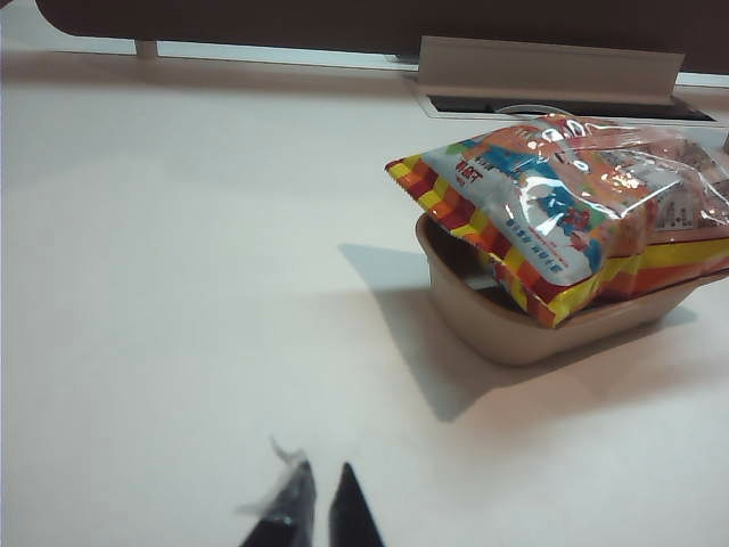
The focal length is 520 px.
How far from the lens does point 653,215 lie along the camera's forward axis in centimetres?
24.2

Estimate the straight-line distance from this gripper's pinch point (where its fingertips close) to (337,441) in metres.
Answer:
0.14

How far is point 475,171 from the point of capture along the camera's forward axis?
0.26 m

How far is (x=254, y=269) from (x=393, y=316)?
3.68 inches

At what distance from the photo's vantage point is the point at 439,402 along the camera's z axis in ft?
0.85

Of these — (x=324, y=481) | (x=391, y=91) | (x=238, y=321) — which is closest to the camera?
(x=324, y=481)

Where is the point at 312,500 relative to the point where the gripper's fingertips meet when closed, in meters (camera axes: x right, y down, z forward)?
(-0.016, 0.054, 0.117)

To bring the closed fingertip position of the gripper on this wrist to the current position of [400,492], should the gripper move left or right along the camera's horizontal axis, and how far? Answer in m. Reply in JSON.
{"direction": "right", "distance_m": 0.020}

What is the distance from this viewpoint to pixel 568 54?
2.168 feet

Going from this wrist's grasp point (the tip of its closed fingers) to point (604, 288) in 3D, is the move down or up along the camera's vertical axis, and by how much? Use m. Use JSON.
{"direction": "up", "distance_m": 0.031}

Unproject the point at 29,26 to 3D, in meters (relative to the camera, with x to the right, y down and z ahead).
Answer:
(-0.438, -0.315, 0.653)

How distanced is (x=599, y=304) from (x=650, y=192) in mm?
58

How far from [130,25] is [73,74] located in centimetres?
8.4

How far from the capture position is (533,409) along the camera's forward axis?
26.2cm

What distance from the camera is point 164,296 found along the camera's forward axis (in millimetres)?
297

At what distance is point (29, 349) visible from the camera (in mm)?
257

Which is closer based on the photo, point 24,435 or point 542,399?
point 24,435

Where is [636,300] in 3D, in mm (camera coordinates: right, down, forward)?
(131, 13, 259)

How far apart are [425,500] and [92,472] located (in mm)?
137

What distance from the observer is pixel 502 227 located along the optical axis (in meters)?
0.24

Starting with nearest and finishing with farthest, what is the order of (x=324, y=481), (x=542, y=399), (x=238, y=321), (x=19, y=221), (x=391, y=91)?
1. (x=324, y=481)
2. (x=542, y=399)
3. (x=238, y=321)
4. (x=19, y=221)
5. (x=391, y=91)

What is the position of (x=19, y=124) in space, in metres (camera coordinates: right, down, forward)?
(-0.303, -0.129, 0.444)

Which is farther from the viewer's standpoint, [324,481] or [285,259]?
[285,259]

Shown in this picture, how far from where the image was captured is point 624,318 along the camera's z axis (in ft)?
0.92

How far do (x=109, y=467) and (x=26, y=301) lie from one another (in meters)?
0.12

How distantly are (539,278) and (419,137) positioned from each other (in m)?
0.34

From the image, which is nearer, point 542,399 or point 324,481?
point 324,481
